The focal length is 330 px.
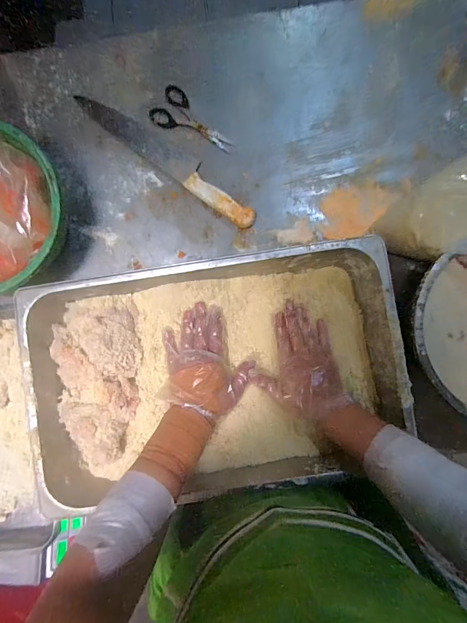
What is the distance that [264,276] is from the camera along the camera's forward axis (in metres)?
0.555

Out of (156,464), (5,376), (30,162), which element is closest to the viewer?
(156,464)

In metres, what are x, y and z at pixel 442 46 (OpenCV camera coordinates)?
(0.379, -0.482, 0.596)

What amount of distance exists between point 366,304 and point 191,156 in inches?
15.55

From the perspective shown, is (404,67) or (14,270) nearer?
(14,270)

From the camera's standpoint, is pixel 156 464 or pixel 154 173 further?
pixel 154 173

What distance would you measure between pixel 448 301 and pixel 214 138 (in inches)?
18.37

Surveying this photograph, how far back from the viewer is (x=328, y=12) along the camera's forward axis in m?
0.615

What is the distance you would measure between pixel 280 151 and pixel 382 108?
0.205 metres

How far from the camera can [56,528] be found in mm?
530

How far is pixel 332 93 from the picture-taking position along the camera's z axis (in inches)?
23.29

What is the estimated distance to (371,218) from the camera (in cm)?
58.0

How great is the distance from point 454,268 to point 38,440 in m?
0.649

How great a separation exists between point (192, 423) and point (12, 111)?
0.637 m

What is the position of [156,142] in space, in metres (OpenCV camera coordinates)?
(-0.137, -0.301, 0.584)

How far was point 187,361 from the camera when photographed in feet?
1.606

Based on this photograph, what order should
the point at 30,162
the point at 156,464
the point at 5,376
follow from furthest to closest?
the point at 5,376, the point at 30,162, the point at 156,464

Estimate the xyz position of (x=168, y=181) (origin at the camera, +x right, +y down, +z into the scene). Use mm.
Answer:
(-114, -231, 581)

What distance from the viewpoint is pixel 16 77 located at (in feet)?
1.960

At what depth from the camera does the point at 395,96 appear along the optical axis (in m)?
0.596

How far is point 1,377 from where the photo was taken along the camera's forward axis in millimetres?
570

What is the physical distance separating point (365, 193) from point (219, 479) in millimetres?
531

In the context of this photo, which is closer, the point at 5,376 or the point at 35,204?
the point at 35,204
